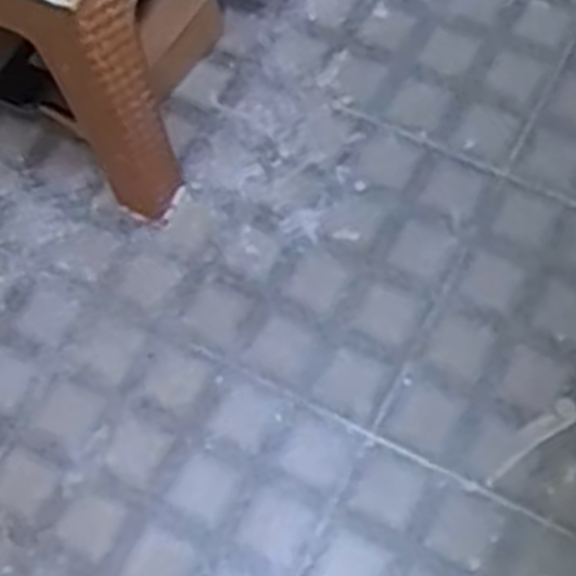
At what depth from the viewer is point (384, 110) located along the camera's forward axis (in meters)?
1.552

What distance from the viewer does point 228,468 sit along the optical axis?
1363 millimetres

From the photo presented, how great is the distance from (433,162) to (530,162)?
13.0 centimetres

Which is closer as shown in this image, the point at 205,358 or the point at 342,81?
the point at 205,358

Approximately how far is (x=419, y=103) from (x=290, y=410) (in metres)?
0.472

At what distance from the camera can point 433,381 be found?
4.594ft

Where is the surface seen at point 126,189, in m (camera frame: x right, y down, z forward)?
(-0.213, -0.130, 1.481)

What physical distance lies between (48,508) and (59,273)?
0.297m

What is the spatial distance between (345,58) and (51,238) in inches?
18.97

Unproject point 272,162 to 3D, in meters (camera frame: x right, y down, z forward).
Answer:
(-0.021, -0.170, 1.519)

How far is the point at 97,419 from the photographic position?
139.0 cm

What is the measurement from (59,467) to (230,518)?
0.706 feet

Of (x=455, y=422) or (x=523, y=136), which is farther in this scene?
(x=523, y=136)

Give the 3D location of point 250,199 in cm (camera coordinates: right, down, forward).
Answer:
(-5.0, -11.8, 150.1)

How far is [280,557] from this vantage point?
132.7 centimetres

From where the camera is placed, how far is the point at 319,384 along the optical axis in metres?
1.396

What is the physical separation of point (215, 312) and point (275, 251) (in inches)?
4.52

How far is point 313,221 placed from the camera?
148.9 cm

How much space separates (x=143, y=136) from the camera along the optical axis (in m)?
1.347

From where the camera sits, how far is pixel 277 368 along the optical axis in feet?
4.629
